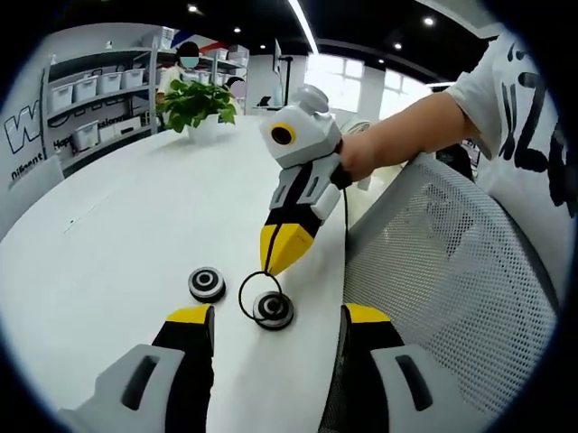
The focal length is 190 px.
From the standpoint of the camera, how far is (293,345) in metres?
0.164

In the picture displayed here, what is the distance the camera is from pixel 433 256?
16.4 centimetres

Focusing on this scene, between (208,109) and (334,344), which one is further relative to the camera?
(208,109)

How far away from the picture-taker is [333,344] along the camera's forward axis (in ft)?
0.543

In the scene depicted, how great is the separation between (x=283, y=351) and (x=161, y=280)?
0.171 m

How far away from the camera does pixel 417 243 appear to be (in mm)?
193

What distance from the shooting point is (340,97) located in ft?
13.141

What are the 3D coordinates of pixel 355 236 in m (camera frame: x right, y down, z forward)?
(0.120, 0.028, 0.314)

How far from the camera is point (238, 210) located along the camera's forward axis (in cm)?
34.0

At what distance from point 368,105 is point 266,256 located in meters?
5.255

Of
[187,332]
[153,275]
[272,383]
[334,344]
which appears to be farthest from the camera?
[153,275]

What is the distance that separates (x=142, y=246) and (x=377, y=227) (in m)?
0.372

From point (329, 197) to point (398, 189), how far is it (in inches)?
6.31

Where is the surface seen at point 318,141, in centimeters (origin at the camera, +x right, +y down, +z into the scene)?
(3.2, -7.7, 17.3)

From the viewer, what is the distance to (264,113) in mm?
1684

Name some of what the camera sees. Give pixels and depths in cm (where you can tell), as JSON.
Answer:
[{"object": "thin black rubber ring", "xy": [250, 290]}, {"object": "potted plant", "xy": [194, 101], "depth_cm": 58.6}, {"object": "mesh chair", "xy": [433, 262]}]

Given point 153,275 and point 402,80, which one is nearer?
point 153,275

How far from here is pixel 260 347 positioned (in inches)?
6.21
